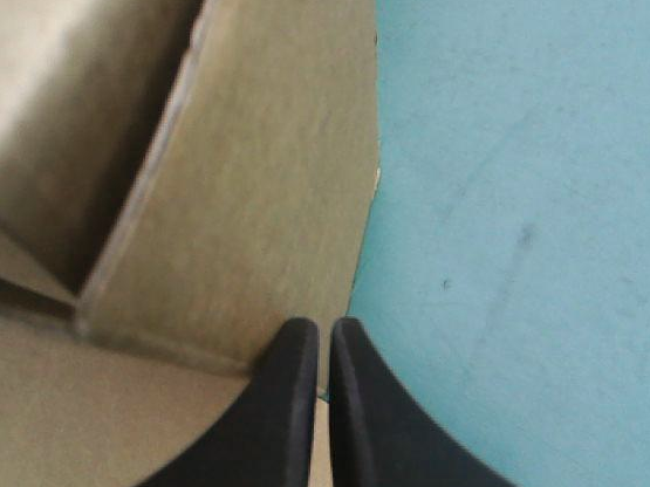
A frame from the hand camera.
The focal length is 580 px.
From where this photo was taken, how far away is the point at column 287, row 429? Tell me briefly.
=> Maybe 3.1 inches.
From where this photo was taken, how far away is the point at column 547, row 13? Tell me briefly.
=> Maybe 10.2 inches.
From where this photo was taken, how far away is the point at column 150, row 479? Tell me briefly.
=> Maybe 2.6 inches.
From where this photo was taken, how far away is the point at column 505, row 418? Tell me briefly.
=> Maybe 8.6 inches.
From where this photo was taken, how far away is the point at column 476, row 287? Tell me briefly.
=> Maybe 9.1 inches.
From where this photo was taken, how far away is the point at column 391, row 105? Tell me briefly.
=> Maybe 10.0 inches.
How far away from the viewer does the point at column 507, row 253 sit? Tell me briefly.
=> The point at column 507, row 253 sits about 9.2 inches away.
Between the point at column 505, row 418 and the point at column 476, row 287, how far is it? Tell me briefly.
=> Around 1.9 inches.
